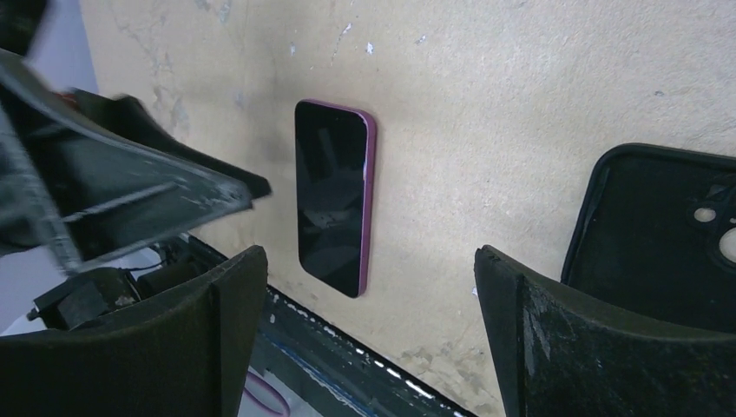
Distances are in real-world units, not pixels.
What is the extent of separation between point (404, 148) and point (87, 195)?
0.553 feet

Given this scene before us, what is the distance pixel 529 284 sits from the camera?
101 millimetres

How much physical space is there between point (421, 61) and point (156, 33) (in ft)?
1.037

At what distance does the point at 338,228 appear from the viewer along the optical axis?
284 millimetres

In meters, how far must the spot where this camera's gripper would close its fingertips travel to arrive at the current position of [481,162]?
0.095

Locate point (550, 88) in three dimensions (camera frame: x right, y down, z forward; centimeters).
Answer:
(8.3, -6.0, 17.6)

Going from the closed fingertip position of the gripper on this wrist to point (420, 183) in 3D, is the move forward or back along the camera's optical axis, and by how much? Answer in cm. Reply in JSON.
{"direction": "forward", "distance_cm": 8.7}

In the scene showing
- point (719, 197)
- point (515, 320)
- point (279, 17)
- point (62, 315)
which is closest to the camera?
point (515, 320)

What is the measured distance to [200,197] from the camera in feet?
0.613

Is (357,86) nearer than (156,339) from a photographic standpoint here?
No

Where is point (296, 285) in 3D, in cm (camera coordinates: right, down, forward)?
(-7.5, 6.7, 35.7)

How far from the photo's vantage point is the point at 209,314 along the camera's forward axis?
0.098 meters

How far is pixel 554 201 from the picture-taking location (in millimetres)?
190

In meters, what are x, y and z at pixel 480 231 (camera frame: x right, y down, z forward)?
(0.062, 0.010, 0.221)

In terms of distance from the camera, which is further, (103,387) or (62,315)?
(62,315)

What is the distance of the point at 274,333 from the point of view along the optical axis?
40.2 cm

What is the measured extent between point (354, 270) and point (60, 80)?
0.525 metres

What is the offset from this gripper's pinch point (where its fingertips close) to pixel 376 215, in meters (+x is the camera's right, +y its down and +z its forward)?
(0.002, -0.014, 0.119)

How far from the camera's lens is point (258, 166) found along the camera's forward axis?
1.111ft

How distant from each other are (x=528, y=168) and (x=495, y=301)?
0.094m

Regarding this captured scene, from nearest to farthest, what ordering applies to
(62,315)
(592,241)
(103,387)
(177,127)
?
(103,387) → (592,241) → (62,315) → (177,127)

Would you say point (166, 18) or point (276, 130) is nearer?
point (276, 130)

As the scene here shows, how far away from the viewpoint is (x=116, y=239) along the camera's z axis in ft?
0.589

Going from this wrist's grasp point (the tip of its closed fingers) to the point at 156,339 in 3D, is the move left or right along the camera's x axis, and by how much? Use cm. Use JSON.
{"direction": "left", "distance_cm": 4.2}

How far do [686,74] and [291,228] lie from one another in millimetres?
281

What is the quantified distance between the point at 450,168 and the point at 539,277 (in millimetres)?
123

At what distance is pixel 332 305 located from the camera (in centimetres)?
33.1
